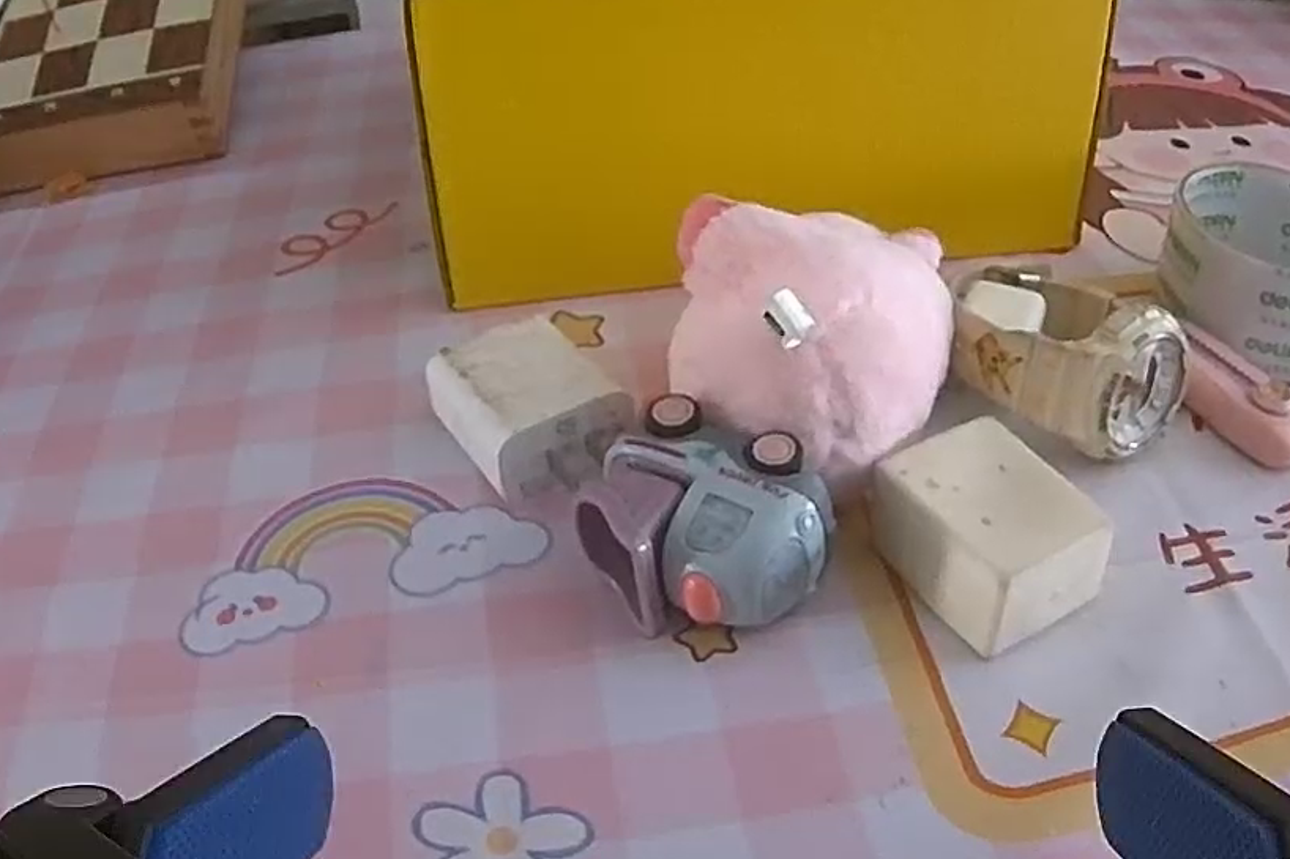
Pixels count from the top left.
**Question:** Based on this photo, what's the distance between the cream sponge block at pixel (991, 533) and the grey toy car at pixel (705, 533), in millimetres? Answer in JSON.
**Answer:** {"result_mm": 69}

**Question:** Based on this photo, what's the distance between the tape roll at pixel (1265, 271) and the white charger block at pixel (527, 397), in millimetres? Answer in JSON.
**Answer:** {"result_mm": 236}

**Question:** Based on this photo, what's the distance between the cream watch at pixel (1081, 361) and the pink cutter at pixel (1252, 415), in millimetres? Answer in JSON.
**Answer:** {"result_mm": 69}

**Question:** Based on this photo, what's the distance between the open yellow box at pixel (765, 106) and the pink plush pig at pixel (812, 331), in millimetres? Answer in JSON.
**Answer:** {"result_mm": 131}

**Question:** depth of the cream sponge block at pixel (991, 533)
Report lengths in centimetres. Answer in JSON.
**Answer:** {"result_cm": 28.0}

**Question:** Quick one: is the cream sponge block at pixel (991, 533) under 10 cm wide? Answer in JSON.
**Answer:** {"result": true}

